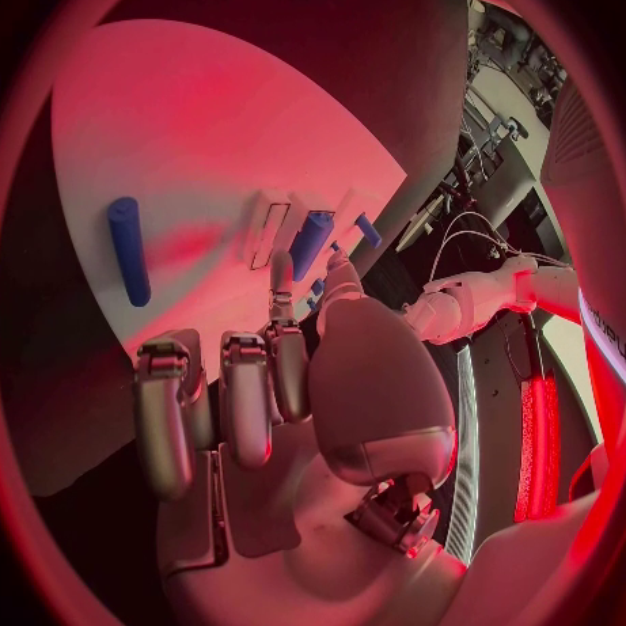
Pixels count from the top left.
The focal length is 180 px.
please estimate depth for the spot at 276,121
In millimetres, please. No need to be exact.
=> 78 millimetres
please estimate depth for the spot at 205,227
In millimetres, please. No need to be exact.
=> 97 millimetres
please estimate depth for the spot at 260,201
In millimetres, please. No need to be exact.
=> 111 millimetres
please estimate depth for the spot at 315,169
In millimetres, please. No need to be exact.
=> 126 millimetres
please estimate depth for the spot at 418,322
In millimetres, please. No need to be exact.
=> 322 millimetres
